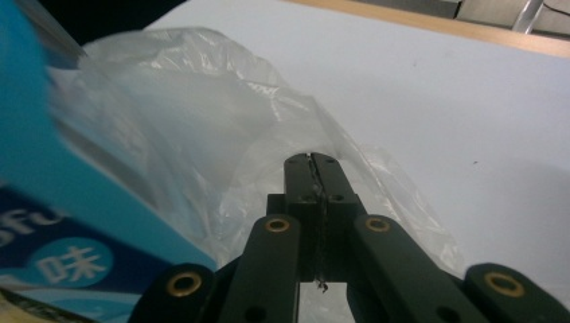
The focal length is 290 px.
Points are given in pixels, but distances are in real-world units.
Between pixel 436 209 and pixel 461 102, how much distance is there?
0.311 feet

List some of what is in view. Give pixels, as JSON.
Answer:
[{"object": "clear bag", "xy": [202, 135]}, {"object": "blue pouch", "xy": [61, 222]}]

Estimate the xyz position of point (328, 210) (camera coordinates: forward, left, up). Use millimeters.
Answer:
(77, -12, -13)

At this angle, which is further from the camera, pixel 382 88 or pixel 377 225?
pixel 382 88

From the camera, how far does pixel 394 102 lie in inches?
8.72

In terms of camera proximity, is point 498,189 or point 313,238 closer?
point 313,238

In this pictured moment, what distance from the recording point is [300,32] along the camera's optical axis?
295 mm

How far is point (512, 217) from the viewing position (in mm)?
159

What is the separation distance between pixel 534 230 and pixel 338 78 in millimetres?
165

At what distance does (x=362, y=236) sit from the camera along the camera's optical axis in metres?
0.067

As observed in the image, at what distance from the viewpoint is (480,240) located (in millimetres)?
154

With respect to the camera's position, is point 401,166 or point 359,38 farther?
point 359,38

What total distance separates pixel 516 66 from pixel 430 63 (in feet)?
0.208

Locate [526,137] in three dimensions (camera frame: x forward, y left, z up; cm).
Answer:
(18.9, -15.7, 1.5)

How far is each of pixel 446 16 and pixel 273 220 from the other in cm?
167.2

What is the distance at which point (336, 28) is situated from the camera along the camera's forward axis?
291 mm

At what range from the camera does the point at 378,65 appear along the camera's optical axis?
250mm

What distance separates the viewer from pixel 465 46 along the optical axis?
9.90 inches
